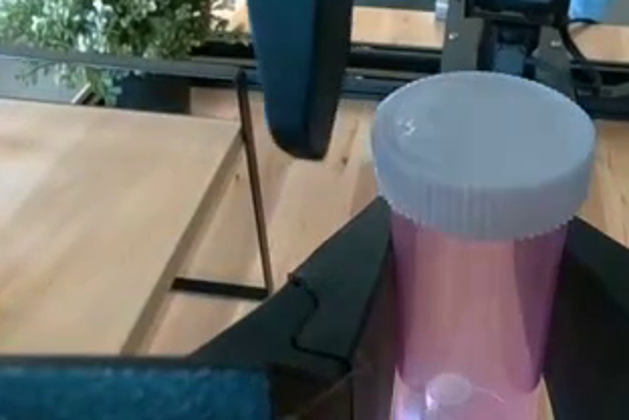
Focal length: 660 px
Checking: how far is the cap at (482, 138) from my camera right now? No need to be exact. 8cm
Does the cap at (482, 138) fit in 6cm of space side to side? yes
